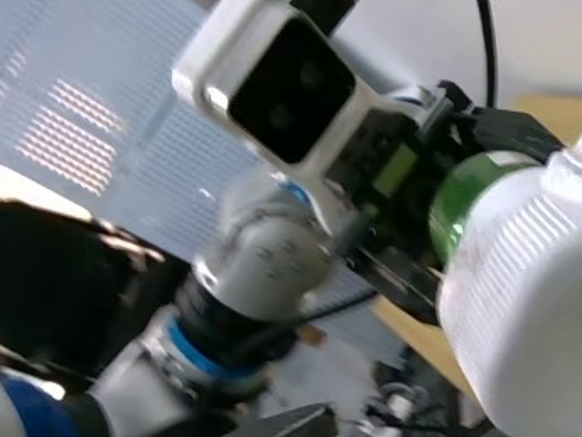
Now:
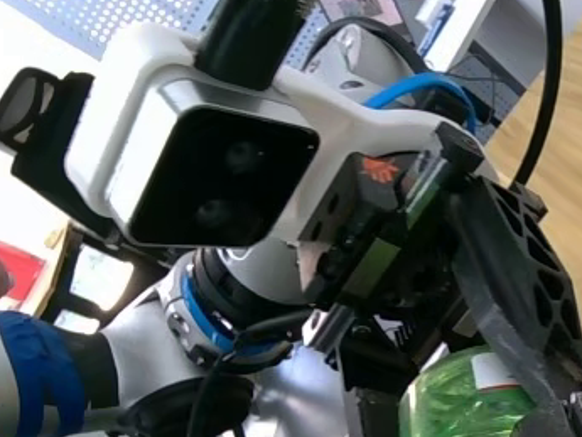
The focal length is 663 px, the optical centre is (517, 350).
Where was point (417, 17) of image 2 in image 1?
hidden
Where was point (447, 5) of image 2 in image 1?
hidden
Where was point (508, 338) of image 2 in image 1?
moved
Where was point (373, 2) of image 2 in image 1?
hidden
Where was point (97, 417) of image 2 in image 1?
out of view
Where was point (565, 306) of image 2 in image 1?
moved
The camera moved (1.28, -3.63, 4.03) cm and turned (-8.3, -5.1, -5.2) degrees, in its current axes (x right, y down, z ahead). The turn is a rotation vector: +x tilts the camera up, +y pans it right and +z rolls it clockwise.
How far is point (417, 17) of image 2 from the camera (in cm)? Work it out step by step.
Same point in image 1: hidden, so can't triangulate
Depth by eye ≈ 97.3 cm
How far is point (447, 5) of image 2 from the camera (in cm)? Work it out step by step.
Same point in image 1: hidden, so can't triangulate
Depth by eye ≈ 92.9 cm
